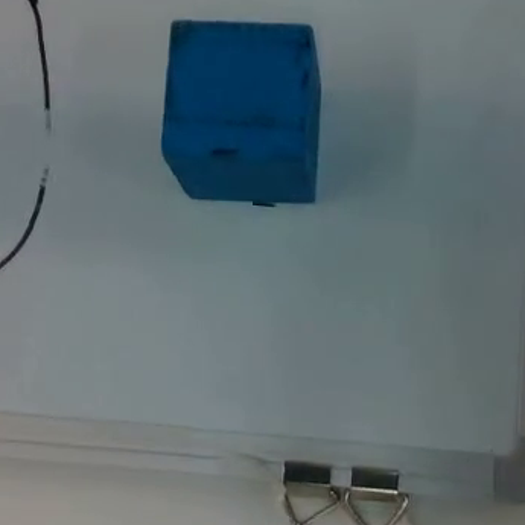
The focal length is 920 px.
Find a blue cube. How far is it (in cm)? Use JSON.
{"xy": [244, 81], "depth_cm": 31.6}
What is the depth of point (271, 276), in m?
0.357
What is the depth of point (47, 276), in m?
0.364
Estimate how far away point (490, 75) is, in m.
0.367
